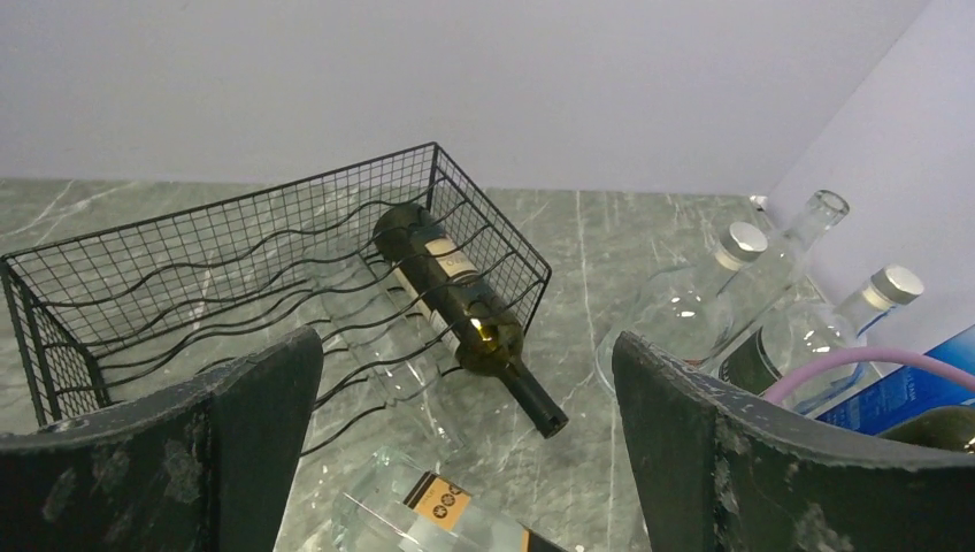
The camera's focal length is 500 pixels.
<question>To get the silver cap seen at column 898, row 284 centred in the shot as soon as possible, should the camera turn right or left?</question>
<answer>right</answer>
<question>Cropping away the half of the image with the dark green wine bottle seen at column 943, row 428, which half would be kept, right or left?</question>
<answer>left</answer>
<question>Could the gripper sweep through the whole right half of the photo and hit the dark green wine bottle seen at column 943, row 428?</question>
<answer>yes</answer>
